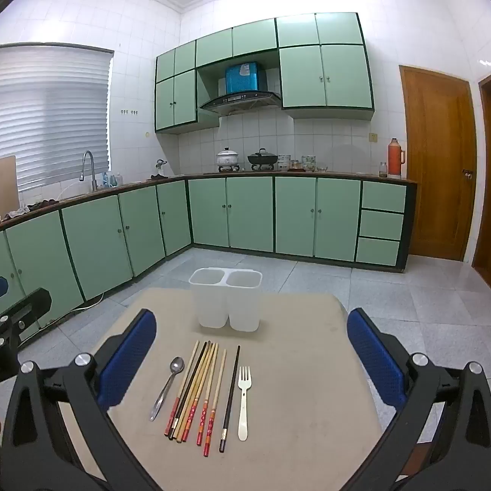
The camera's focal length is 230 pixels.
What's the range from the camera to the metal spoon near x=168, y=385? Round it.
about 35 centimetres

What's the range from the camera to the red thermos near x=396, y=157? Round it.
about 156 centimetres

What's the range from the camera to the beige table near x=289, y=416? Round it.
about 29 centimetres

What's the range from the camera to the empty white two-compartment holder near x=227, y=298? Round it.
about 47 centimetres

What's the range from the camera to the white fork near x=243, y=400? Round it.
about 32 centimetres

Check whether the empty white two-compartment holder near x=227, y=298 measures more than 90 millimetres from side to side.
yes

